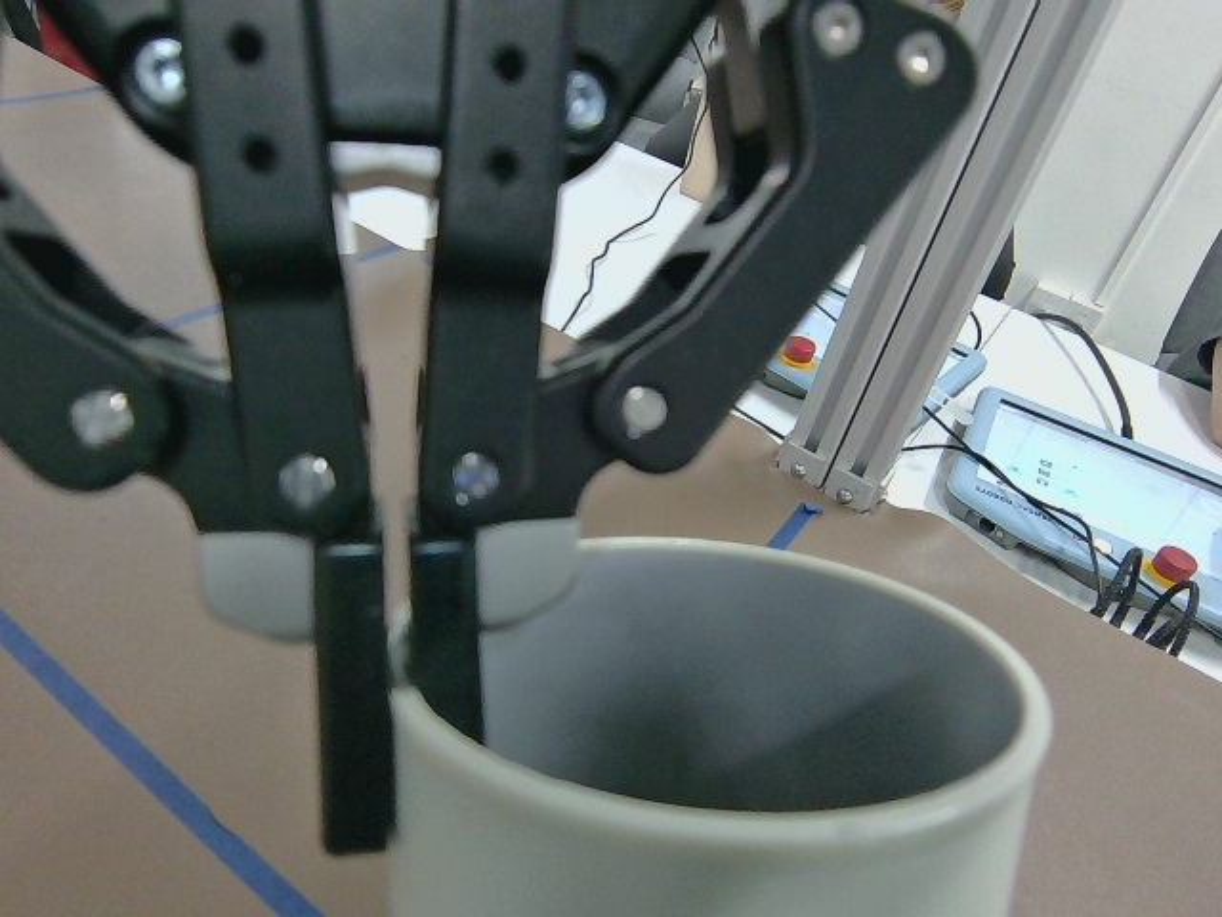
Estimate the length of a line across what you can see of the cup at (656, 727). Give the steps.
True size ≈ 8.0 cm
Edges: (396, 727), (1051, 727)
Apparent size = 1051 − 396 = 655 px
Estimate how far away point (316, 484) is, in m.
0.099
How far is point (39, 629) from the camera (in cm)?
38.0
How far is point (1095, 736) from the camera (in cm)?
44.8
